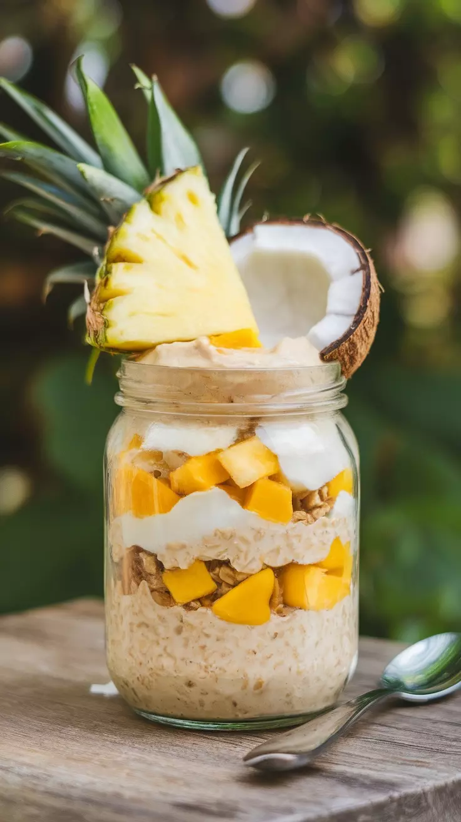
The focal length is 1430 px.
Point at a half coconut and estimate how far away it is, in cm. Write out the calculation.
Pixel: (310, 286)
Edges: (248, 228), (370, 345)
Size in the image = sqrt((370 - 248)^2 + (345 - 228)^2) = 169 px
Real size: about 6.3 cm
Distance from the camera = focal length * real size / size in the image = 1430 * 6.3 / 169 = 53.3 cm
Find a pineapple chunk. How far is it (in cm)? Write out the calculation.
Pixel: (168, 272)
Edges: (133, 349), (207, 183)
Size in the image = sqrt((207 - 133)^2 + (349 - 183)^2) = 182 px
Real size: about 6.4 cm
Distance from the camera = focal length * real size / size in the image = 1430 * 6.4 / 182 = 50.3 cm
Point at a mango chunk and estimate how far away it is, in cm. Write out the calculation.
Pixel: (311, 587)
Edges: (279, 580), (347, 594)
Size in the image = sqrt((347 - 279)^2 + (594 - 580)^2) = 69 px
Real size: about 2.4 cm
Distance from the camera = focal length * real size / size in the image = 1430 * 2.4 / 69 = 49.7 cm
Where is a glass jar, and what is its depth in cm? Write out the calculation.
Pixel: (232, 545)
Edges: (229, 727), (232, 370)
Size in the image = sqrt((232 - 229)^2 + (727 - 370)^2) = 357 px
Real size: about 12.3 cm
Distance from the camera = focal length * real size / size in the image = 1430 * 12.3 / 357 = 49.3 cm
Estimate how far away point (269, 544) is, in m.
0.481
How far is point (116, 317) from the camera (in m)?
0.489
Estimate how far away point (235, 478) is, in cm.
47.2
